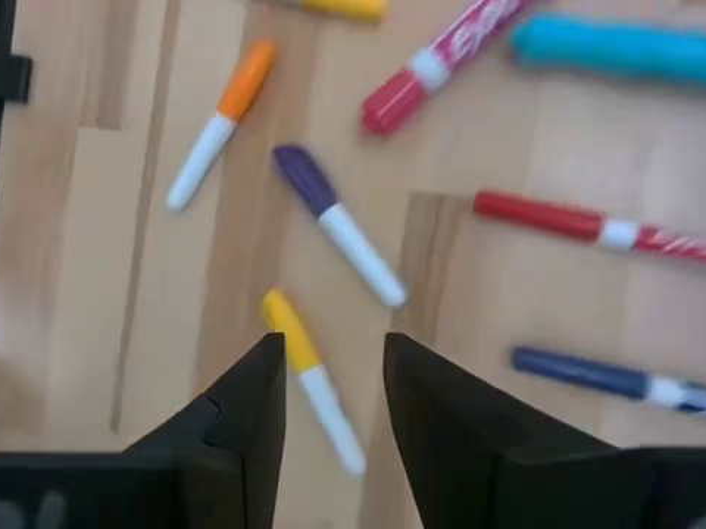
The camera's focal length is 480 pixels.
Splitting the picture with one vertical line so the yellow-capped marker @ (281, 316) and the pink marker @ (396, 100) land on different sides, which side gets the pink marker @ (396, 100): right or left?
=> right
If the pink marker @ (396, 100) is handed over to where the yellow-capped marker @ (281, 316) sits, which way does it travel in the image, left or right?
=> left
